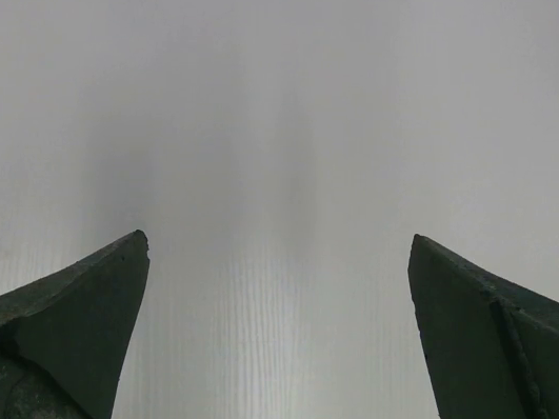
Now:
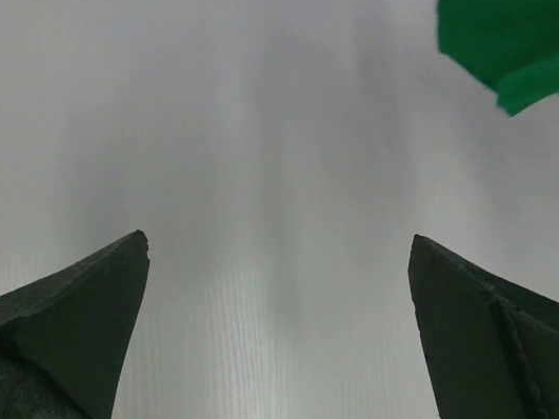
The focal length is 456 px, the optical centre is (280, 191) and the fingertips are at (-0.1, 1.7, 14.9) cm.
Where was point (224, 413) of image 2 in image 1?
[244, 408]
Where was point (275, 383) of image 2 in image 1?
[296, 380]
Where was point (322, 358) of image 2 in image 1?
[343, 357]
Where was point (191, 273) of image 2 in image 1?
[213, 265]
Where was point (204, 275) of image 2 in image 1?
[227, 267]
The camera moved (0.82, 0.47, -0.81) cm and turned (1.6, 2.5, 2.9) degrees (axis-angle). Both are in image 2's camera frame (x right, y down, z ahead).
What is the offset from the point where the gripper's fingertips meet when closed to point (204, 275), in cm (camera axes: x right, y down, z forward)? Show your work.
In image 1: (227, 267)
Lens distortion: small, but there's too little parallax to triangulate reliably
Depth by eye ≈ 31.9 cm
Right of the camera = (x - centre x) × depth / focal length = (204 - 280) × 31.9 / 456 = -5.3 cm
Down from the camera = (y - centre y) × depth / focal length = (275 - 191) × 31.9 / 456 = 5.9 cm
From the fingertips = (right, down, depth) - fingertips = (-5.3, 5.9, 31.9) - (-0.1, 1.7, 14.9) = (-5.2, 4.2, 17.0) cm
Would the fingertips close on that exact spot? no
